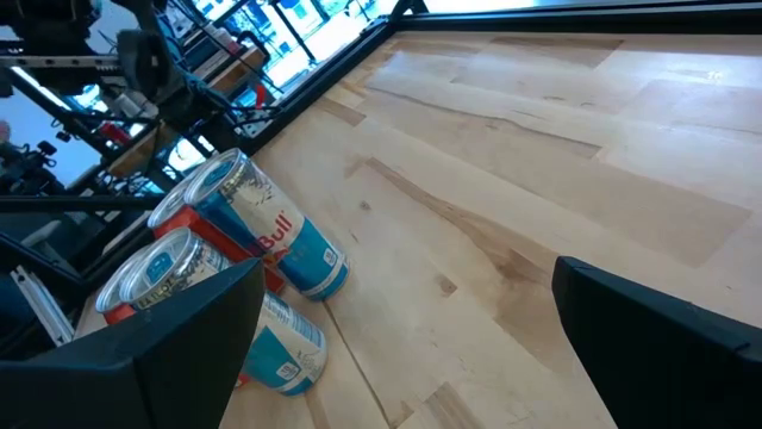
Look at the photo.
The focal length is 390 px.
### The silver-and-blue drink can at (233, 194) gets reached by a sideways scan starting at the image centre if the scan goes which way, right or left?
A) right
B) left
B

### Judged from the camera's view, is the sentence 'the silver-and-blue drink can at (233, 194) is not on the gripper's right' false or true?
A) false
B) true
B

